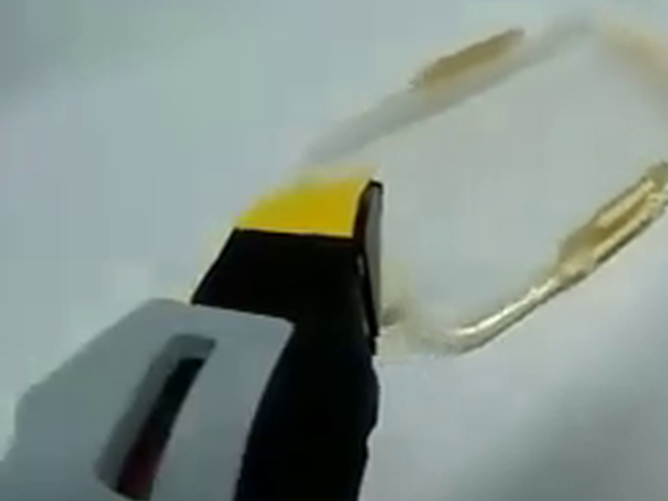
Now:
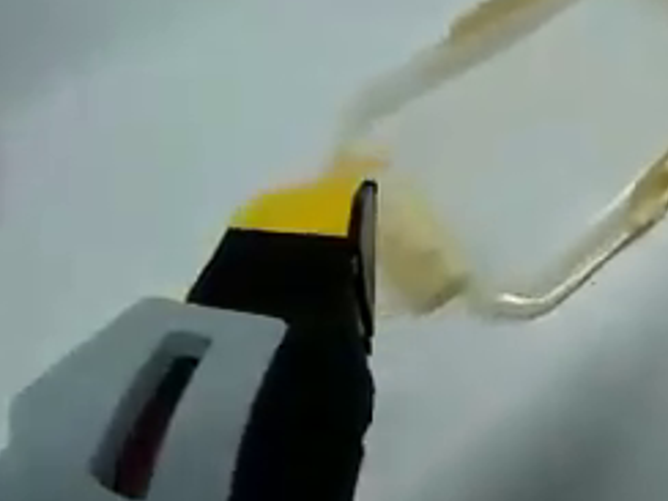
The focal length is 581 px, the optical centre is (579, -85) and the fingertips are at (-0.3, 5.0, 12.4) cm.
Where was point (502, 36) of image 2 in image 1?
[453, 94]
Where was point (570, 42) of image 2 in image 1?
[522, 102]
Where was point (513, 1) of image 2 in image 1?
[470, 59]
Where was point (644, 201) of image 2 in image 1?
[575, 254]
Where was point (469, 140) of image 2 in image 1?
[420, 184]
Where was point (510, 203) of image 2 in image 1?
[453, 244]
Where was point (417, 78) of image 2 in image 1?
[378, 123]
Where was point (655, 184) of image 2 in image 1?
[587, 239]
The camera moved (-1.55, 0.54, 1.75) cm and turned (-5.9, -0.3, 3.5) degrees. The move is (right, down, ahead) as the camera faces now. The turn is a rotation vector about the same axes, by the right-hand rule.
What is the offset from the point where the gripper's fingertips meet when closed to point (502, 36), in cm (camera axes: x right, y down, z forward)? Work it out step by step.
In image 1: (453, 94)
Lens distortion: too large to triangulate
Estimated depth ≈ 25.2 cm
Right of the camera ≈ -3.4 cm
Down from the camera ≈ 5.4 cm
Offset = (right, down, depth) − fingertips = (-3.4, 5.4, 25.2) − (-0.3, 5.0, 12.4) = (-3.1, 0.4, 12.8) cm
Between the fingers? no
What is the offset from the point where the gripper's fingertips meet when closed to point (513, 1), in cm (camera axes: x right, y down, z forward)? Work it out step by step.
In image 1: (470, 59)
Lens distortion: small
With the camera's turn undone = (470, 59) rotated by (5.9, 0.3, -3.5) degrees = (482, 3)
Disparity in x = 482 − 513 = -31 px
Pixels from centre = 482 − 579 = -97 px
Depth = (focal length × move right − pixels from centre × move ahead) / disparity = (581 × (-1.55) − (-97) × 1.75) / (-31) = (-900.55 − (-169.75)) / (-31) = -730.8 / (-31) = 23.6 cm
Right of the camera = (x − centre x) × depth / focal length = (513 − 579) × 23.6 / 581 = -2.7 cm
Down from the camera = (y − centre y) × depth / focal length = (1 − (-85)) × 23.6 / 581 = 3.5 cm
Offset = (right, down, depth) − fingertips = (-2.7, 3.5, 23.6) − (-0.3, 5.0, 12.4) = (-2.4, -1.5, 11.2) cm
Between the fingers? no
